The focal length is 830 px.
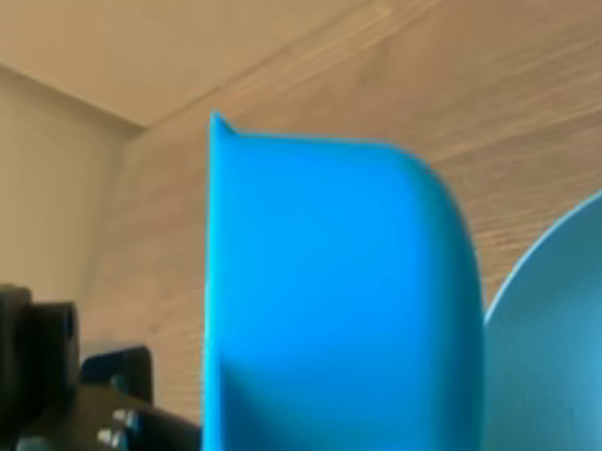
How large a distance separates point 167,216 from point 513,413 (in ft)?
1.898

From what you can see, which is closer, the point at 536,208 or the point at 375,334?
the point at 375,334

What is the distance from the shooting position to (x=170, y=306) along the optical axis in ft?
2.595

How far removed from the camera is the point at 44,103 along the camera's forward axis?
3.163ft

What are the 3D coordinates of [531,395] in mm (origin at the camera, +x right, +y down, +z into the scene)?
(86, 65, 336)

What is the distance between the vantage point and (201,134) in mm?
858

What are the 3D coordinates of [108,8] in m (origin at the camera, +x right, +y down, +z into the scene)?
(-0.173, -0.195, 0.728)

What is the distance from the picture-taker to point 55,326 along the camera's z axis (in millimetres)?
179

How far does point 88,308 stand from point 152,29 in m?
0.369

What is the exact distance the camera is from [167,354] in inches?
30.10

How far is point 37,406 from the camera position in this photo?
0.564 feet

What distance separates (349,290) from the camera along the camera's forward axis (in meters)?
0.131

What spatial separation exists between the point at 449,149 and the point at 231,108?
0.326m

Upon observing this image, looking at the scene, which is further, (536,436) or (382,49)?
(382,49)

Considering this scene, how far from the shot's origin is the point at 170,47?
779 millimetres

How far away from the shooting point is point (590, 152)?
1.489 feet

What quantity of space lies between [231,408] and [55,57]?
767 mm

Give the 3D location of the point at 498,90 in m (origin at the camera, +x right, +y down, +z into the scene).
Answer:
(0.116, -0.081, 0.523)

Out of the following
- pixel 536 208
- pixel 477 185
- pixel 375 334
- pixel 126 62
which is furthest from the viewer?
pixel 126 62

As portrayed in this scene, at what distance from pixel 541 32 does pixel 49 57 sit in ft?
1.672

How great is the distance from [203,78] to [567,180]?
452 millimetres

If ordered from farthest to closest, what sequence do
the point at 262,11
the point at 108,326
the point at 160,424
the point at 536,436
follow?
the point at 108,326
the point at 262,11
the point at 536,436
the point at 160,424
